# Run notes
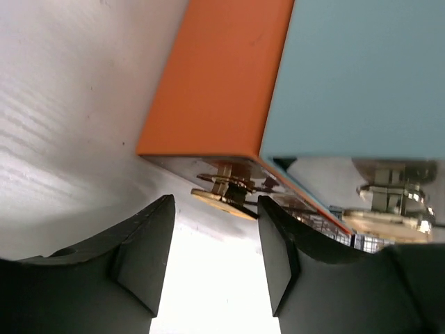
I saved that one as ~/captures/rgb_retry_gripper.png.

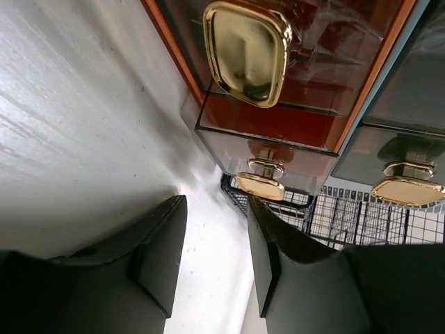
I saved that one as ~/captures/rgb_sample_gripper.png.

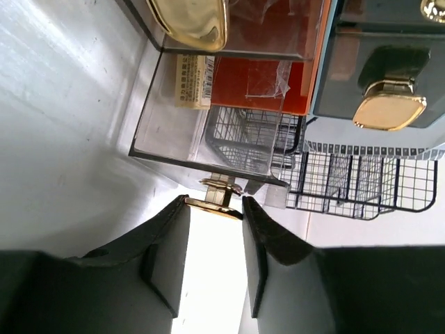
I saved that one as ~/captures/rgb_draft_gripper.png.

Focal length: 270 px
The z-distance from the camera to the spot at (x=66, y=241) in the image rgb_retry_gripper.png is 118 mm.
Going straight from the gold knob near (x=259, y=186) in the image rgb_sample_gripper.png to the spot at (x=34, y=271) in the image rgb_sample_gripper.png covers 123 mm.
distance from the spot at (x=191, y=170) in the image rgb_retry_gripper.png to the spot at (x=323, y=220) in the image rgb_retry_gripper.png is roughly 94 mm
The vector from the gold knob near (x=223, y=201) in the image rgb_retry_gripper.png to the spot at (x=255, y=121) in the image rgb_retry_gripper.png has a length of 50 mm.
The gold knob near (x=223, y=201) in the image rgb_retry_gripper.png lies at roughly 133 mm from the camera.
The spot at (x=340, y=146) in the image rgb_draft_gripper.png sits 345 mm from the camera.
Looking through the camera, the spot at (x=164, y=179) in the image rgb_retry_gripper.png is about 160 mm away.
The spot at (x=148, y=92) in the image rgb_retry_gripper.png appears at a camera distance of 148 mm.
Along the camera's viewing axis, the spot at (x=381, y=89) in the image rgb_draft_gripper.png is 130 mm out.
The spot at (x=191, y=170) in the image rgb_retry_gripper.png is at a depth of 139 mm.
